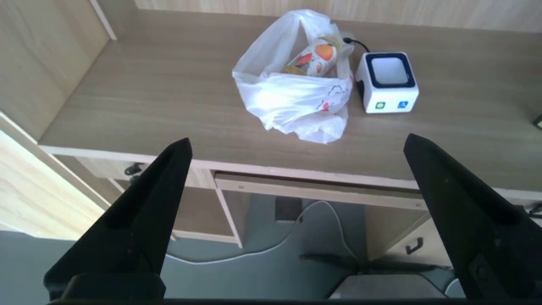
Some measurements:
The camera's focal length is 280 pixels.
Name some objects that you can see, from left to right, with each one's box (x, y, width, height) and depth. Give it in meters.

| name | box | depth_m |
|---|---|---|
| white plastic bag | [232, 9, 121, 134] | 0.454 |
| snack package | [282, 37, 58, 40] | 0.567 |

